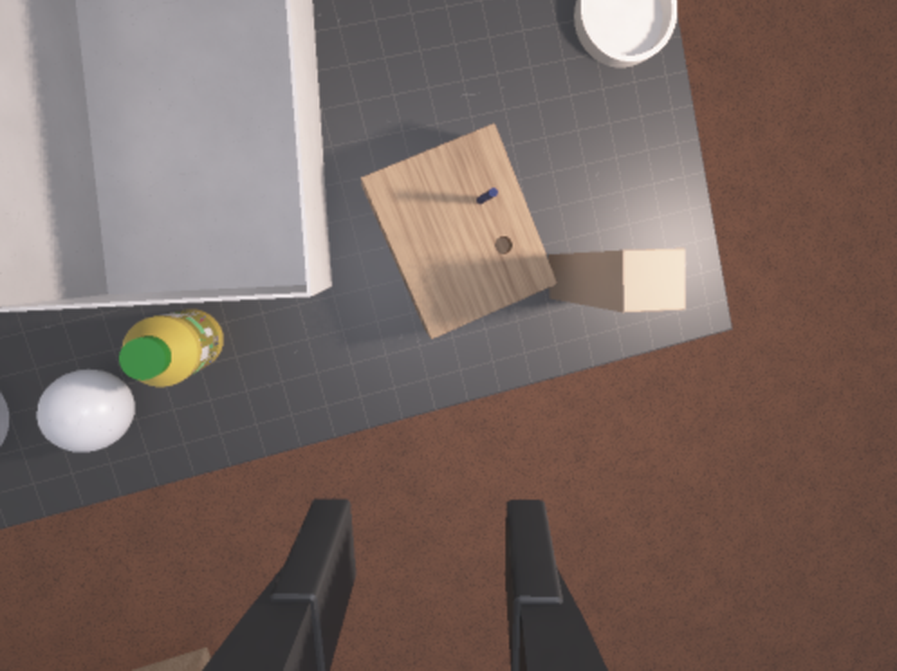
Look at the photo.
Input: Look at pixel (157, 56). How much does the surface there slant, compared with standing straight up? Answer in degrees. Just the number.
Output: 90
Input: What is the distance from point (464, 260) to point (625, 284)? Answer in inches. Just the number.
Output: 5.5
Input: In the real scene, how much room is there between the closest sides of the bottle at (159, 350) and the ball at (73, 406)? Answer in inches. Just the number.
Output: 1.2
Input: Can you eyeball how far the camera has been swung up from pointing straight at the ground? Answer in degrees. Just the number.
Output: 10
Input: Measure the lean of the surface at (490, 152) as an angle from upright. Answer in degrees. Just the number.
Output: 90
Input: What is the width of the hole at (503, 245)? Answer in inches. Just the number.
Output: 0.6
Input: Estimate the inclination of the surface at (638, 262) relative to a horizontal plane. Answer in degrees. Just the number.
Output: 0
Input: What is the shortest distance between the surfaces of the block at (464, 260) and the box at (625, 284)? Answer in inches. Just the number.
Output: 0.5
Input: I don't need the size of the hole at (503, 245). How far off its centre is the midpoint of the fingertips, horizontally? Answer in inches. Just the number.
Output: 4.7
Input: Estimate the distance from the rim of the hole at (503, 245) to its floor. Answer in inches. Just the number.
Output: 0.5
